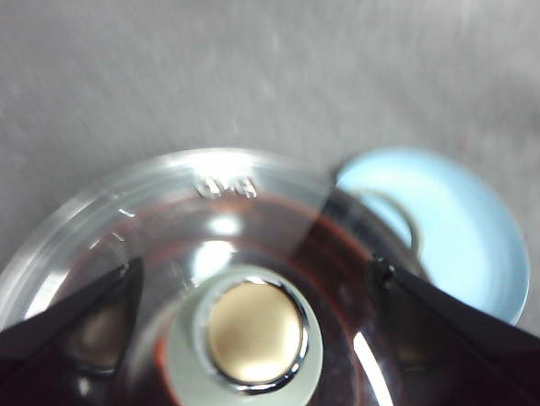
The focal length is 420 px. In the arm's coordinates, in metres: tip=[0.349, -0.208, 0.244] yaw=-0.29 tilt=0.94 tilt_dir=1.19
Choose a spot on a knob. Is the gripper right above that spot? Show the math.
Knob: pixel (254, 333)
Going straight down, the gripper lands at: (245, 305)
Error right in the image ~ 0.004 m
Error up in the image ~ -0.010 m
Image right, in the arm's axes = (cos(yaw), sin(yaw)) = (cos(-0.29), sin(-0.29)) = (0.958, -0.286)
Image up, in the arm's axes = (-sin(yaw), cos(yaw)) = (0.286, 0.958)
Move = error right * image right + error up * image up = 0.004 * (0.958, -0.286) + (-0.010) * (0.286, 0.958) = (0.001, -0.011) m
Goal = tip + move = (0.349, -0.208) + (0.001, -0.011) = (0.350, -0.219) m
Distance to move = sqrt(0.001**2 + (-0.011)**2) = 0.011 m
Lined up (within 0.02 m)? 0.011 < 0.02, so yes
